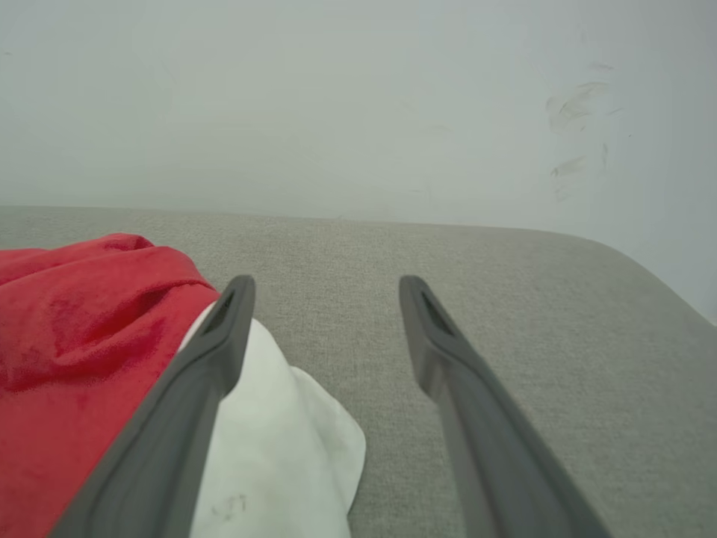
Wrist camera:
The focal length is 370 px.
1. please estimate depth for the spot at pixel <183, 107>
Give it in centimeters.
50.7
2. How far back from the lens is the spot at pixel <452, 336> in centimeters?
8.4
3. What's the camera depth reading for the spot at pixel <702, 330> in centimeters?
31.1
4. I need to know if the spot at pixel <691, 388> is closer than 50 centimeters to the camera.
Yep.
